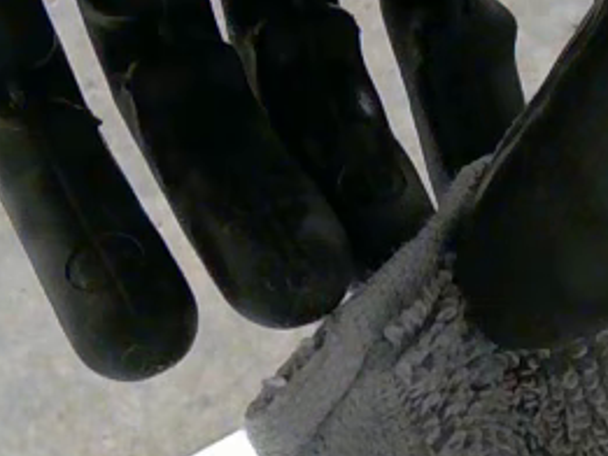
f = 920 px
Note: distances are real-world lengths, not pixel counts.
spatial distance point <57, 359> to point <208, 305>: 10.6 cm
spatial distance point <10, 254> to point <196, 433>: 17.2 cm
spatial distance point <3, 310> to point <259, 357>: 17.1 cm
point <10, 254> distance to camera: 61.5 cm
